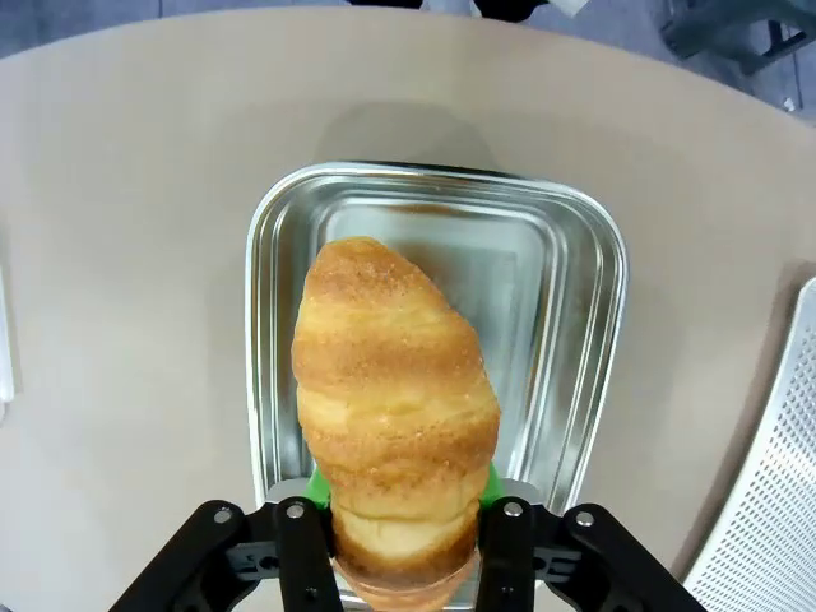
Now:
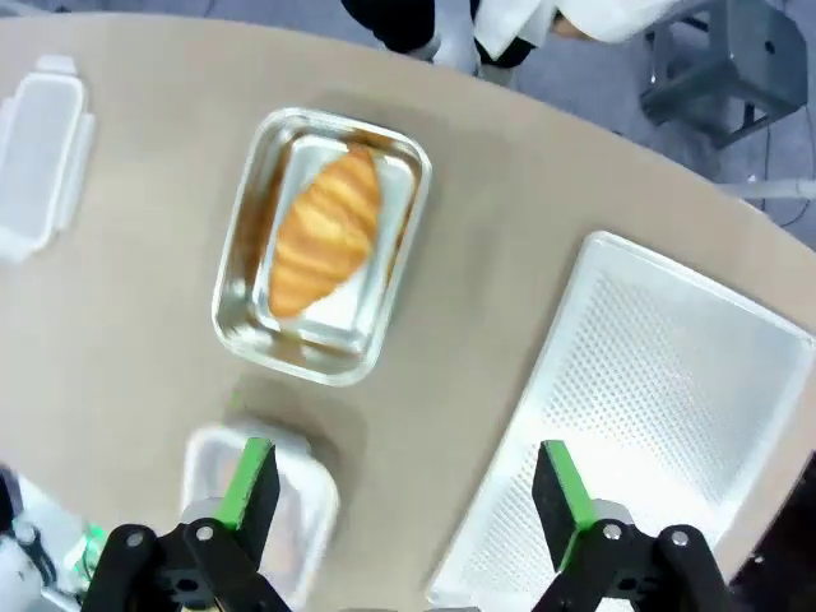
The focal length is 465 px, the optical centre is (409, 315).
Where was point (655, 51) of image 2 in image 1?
out of view
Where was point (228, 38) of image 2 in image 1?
[154, 54]
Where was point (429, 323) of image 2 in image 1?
[594, 461]
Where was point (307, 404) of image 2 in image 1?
hidden
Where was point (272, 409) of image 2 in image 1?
hidden
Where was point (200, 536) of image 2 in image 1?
on the gripper
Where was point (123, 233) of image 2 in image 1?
[85, 403]
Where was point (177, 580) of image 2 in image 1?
on the gripper
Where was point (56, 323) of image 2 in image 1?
[50, 511]
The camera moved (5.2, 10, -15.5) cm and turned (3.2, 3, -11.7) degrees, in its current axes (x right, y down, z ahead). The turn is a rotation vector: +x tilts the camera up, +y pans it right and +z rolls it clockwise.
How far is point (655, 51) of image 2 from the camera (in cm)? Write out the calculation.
Same point in image 1: out of view, so can't triangulate
Depth by eye ≈ 105.1 cm
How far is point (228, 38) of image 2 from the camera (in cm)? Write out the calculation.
Same point in image 1: (154, 54)
Lens distortion: too large to triangulate
Depth by eye ≈ 33.2 cm
